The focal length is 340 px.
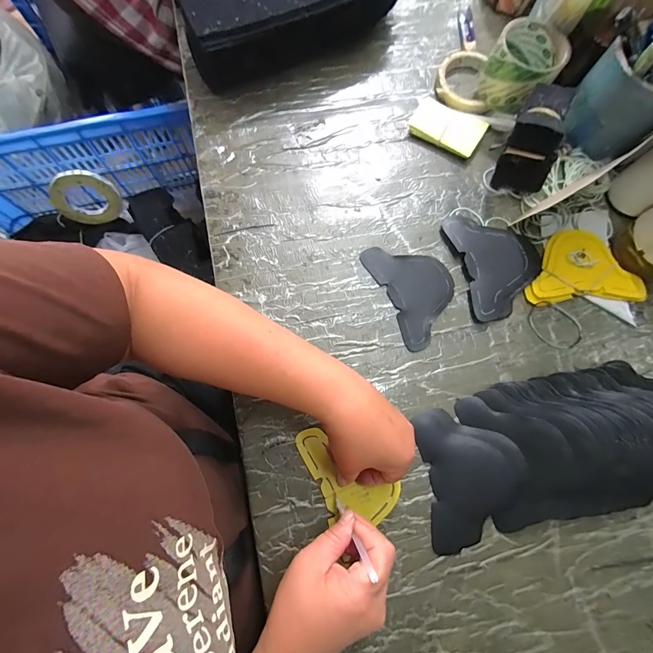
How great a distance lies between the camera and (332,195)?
1.435 feet

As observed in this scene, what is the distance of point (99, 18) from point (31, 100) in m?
0.480

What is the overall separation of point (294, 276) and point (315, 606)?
311mm

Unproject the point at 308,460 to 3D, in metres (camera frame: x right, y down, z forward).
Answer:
(-0.019, 0.140, 0.358)

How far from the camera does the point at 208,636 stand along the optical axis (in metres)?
0.215

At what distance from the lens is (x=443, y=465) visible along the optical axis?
14.31 inches

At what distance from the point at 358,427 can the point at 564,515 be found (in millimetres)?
243

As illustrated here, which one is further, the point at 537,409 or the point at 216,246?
the point at 216,246

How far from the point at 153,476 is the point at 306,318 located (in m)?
0.226

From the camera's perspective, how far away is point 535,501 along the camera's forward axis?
34.3 centimetres

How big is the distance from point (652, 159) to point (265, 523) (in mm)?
603

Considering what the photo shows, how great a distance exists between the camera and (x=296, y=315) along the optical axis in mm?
397

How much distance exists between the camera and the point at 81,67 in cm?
78.9

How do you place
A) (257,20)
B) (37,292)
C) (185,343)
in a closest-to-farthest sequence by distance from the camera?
(37,292) < (185,343) < (257,20)

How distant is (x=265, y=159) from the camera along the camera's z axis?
1.463 feet

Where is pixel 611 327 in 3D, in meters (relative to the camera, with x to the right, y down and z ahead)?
(0.341, 0.001, 0.409)

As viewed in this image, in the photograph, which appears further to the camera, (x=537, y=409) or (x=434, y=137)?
(x=434, y=137)

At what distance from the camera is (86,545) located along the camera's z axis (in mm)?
178

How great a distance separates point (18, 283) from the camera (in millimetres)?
200

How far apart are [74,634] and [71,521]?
0.051 metres

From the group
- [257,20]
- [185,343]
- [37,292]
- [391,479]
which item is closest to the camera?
[37,292]

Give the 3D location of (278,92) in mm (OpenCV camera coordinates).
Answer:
(-67, -324, 473)

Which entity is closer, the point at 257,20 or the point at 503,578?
the point at 503,578
